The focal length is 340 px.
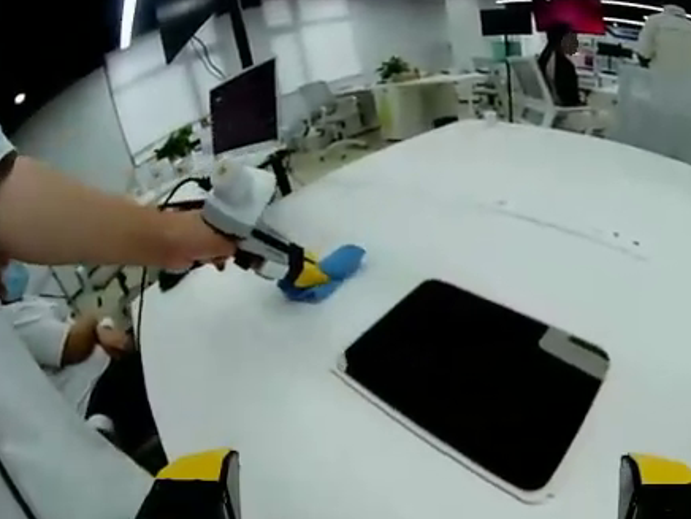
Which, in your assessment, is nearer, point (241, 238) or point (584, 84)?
point (241, 238)

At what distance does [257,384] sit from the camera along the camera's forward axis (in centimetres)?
32.9

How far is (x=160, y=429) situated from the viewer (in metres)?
0.313

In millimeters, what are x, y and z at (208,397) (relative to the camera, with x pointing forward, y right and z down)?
(335, -162, 147)

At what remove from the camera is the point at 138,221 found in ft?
1.001

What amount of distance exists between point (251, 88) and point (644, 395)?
96.1 centimetres

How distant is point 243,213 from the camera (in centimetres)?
34.4

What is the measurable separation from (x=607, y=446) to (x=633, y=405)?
0.048 meters

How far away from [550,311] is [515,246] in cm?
12.9

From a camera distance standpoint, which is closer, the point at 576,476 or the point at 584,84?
the point at 576,476

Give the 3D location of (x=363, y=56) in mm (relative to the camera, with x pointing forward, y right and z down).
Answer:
(4225, 107, -2959)

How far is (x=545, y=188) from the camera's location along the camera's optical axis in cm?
51.8

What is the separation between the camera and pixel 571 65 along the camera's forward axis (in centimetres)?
146.5

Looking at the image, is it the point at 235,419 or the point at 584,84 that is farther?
the point at 584,84

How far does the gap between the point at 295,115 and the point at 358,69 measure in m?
1.257

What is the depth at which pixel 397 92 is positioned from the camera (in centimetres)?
342.6

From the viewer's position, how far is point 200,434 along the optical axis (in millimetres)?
294
